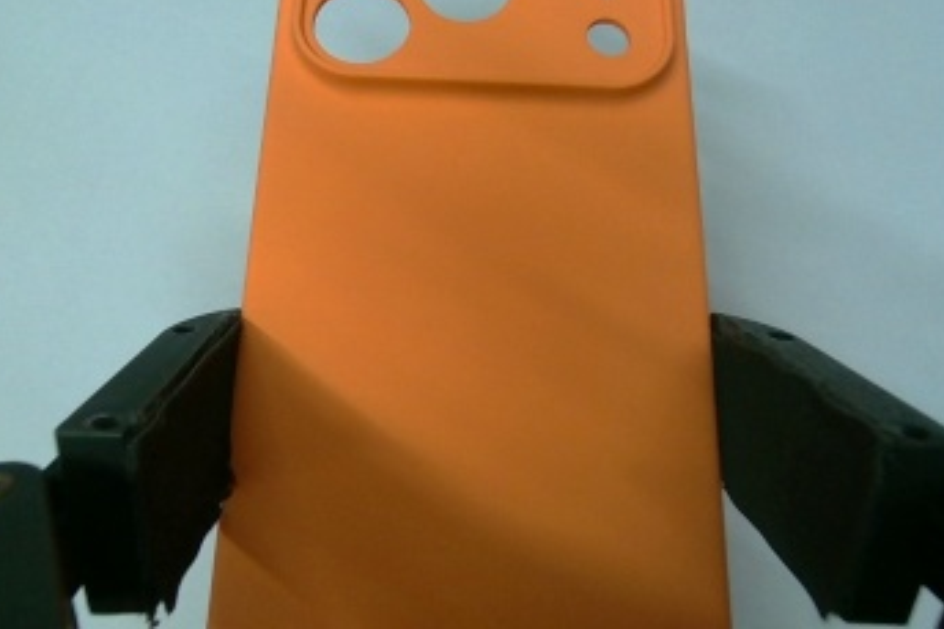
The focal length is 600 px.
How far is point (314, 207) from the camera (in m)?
0.085
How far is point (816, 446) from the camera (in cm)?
6.4
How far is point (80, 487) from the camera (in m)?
0.058
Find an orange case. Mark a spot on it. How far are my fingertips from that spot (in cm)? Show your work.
Where the fingertips would meet: pixel (458, 334), depth ~ 11.2 cm
Orange case: pixel (478, 449), depth ~ 7.7 cm
Forward = object depth - fingertip depth = 7.7 - 11.2 = -3.5 cm
Right of the fingertips ~ 0.0 cm
Down from the fingertips ~ 1.3 cm
Distance = sqrt(forward**2 + right**2 + down**2) = sqrt((-3.5)**2 + 0.0**2 + 1.3**2) = 3.7 cm
